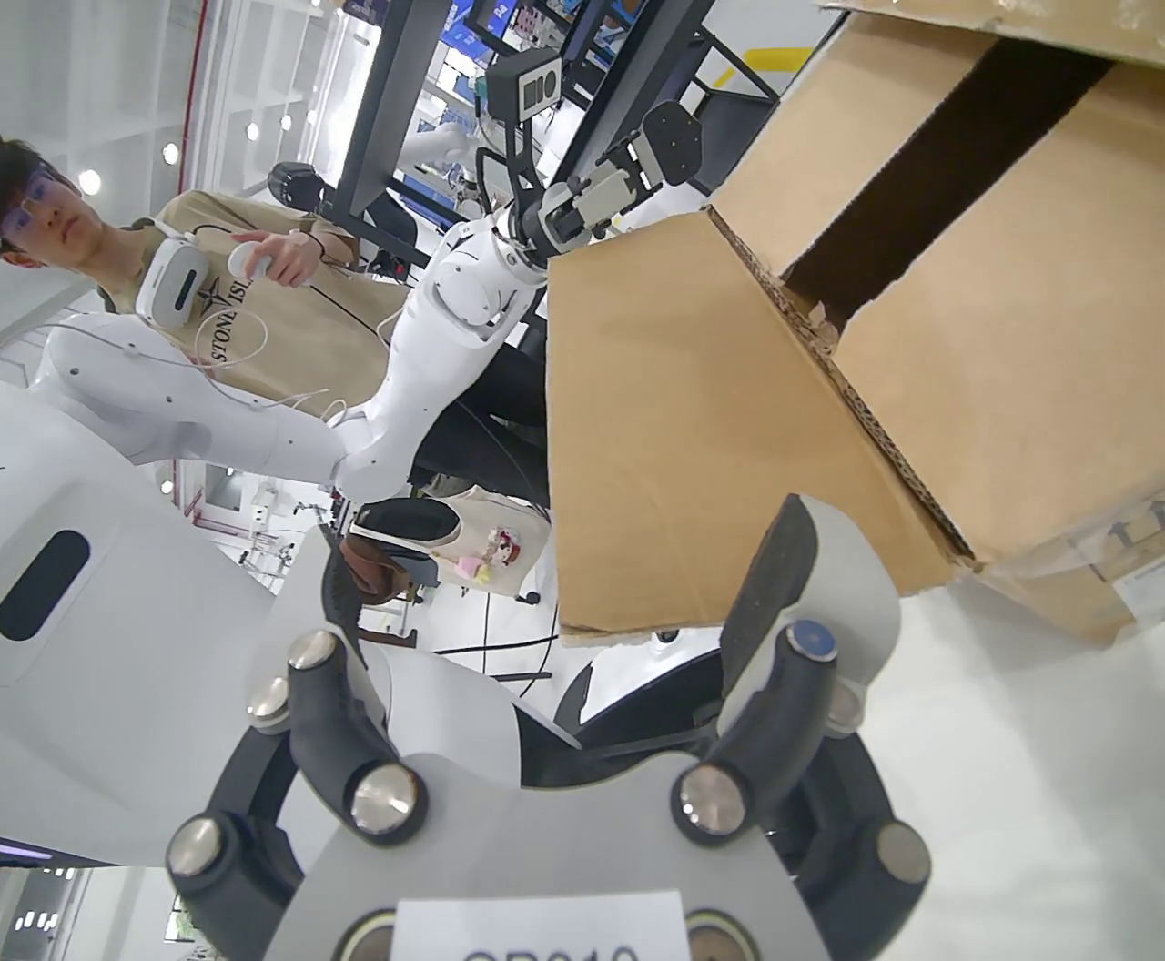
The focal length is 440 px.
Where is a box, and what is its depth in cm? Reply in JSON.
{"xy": [948, 431], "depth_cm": 13.6}
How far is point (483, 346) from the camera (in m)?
0.508
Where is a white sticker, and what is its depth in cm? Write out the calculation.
Location: (612, 925)
Opposite edges: (395, 925), (685, 925)
Span in the image = 685 - 395 = 290 px
Physical span: about 3.1 cm
Distance from the camera = focal length * physical span / span in the image = 440 * 3.1 / 290 = 4.7 cm
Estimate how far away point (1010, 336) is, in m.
0.127
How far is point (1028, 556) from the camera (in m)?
0.114
